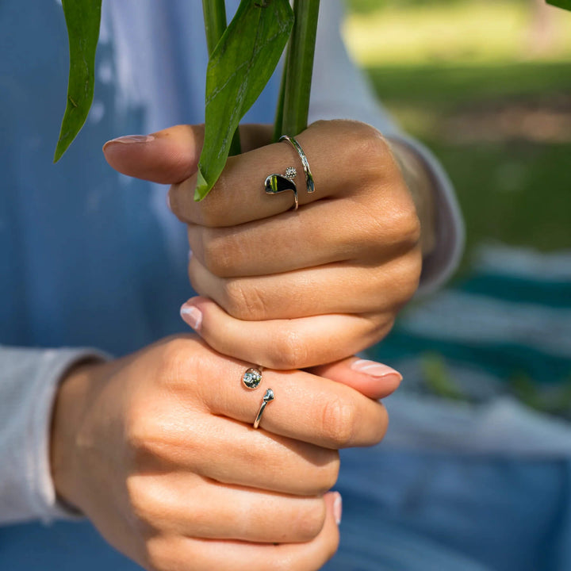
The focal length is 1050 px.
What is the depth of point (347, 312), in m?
0.296
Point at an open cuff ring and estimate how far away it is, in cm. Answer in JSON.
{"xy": [290, 174], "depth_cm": 26.9}
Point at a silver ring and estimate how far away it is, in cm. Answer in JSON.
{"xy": [303, 162], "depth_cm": 27.0}
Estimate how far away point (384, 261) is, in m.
0.293
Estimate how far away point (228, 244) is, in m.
0.278
